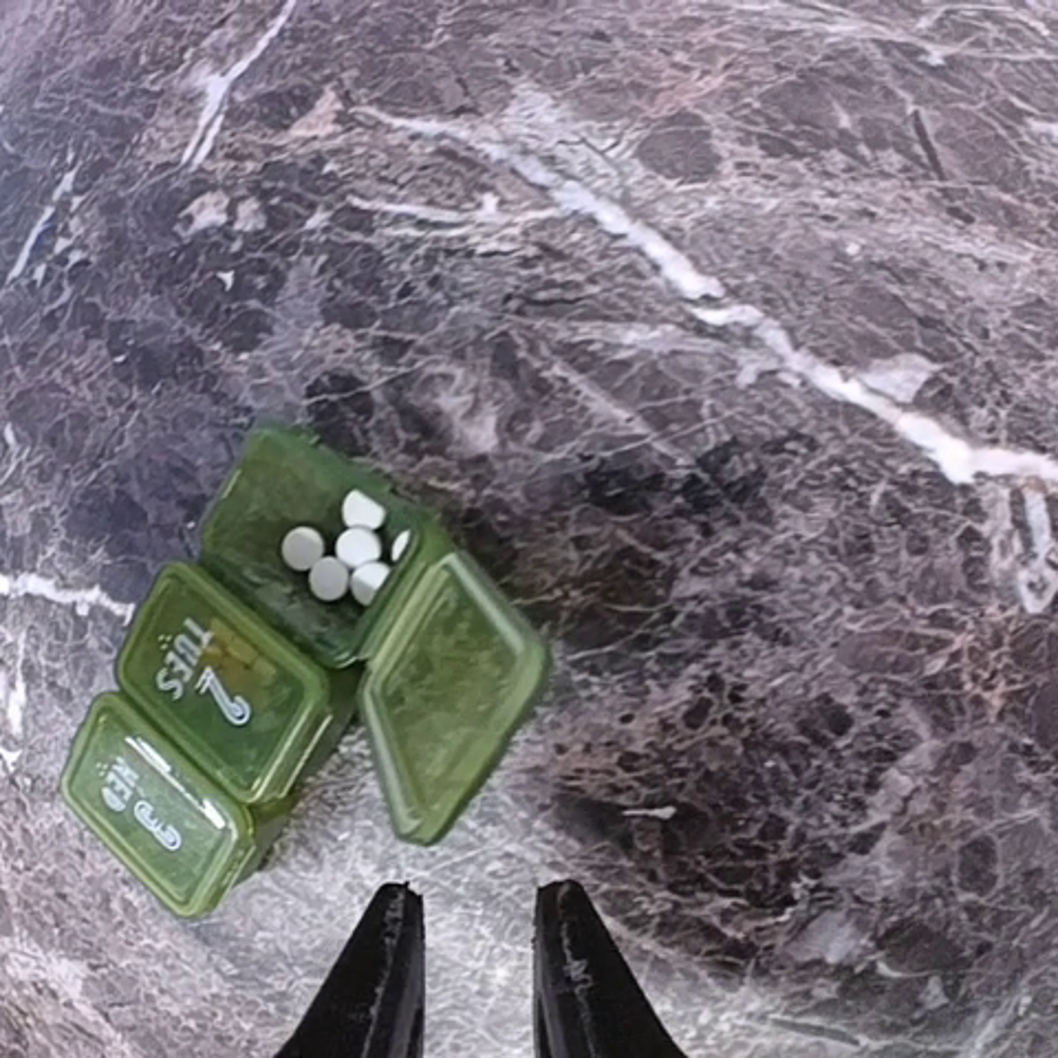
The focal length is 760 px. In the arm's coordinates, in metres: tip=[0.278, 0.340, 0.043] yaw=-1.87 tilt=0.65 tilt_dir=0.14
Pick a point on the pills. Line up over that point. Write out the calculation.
Pills: at (347, 558)
Where the gripper would land: (535, 850)
Error right in the image ≈ -0.033 m
Error up in the image ≈ 0.053 m
Image right, in the arm's axes = (cos(yaw), sin(yaw)) = (cos(-1.87), sin(-1.87)) = (-0.295, -0.956)
Image up, in the arm's axes = (-sin(yaw), cos(yaw)) = (0.956, -0.295)
Move = error right × image right + error up × image up = -0.033 × (-0.295, -0.956) + 0.053 × (0.956, -0.295) = (0.060, 0.016) m
Goal = tip + move = (0.278, 0.340) + (0.060, 0.016) = (0.338, 0.356) m
Distance to move = √(0.060² + 0.016²) = 0.062 m
Already lined up (within 0.02 m)? 0.062 ≥ 0.02, so no
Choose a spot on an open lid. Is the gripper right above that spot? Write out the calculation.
Open lid: at (452, 695)
Where the gripper would land: (535, 850)
Error right in the image ≈ -0.001 m
Error up in the image ≈ 0.032 m
Image right, in the arm's axes = (cos(yaw), sin(yaw)) = (cos(-1.87), sin(-1.87)) = (-0.295, -0.956)
Image up, in the arm's axes = (-sin(yaw), cos(yaw)) = (0.956, -0.295)
Move = error right × image right + error up × image up = -0.001 × (-0.295, -0.956) + 0.032 × (0.956, -0.295) = (0.031, -0.008) m
Goal = tip + move = (0.278, 0.340) + (0.031, -0.008) = (0.309, 0.332) m
Distance to move = √(0.031² + (-0.008)²) = 0.032 m
Lined up (within 0.02 m)? 0.032 ≥ 0.02, so no
